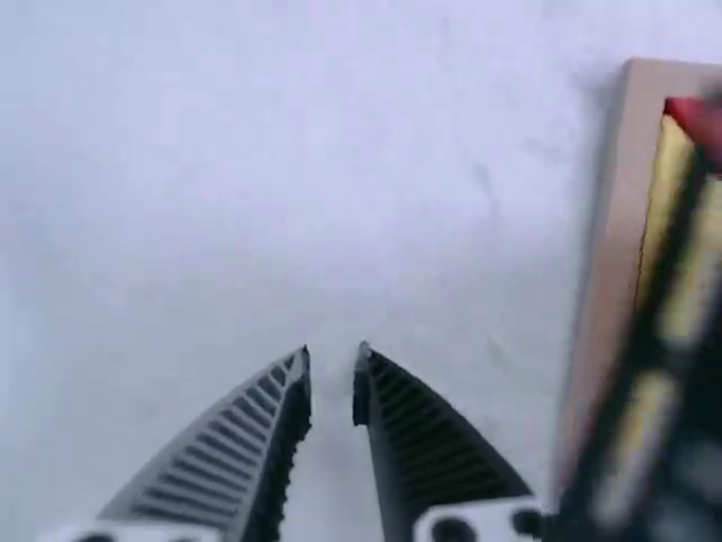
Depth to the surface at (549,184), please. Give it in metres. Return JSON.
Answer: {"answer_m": 0.133}
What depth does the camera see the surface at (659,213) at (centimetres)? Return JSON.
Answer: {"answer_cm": 12.8}
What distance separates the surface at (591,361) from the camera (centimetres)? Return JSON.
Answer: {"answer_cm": 13.6}
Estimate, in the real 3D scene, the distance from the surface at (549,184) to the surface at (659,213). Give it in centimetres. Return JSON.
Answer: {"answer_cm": 2.7}
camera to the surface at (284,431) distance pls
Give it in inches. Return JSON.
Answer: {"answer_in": 3.9}
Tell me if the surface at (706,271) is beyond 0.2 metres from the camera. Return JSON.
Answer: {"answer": false}
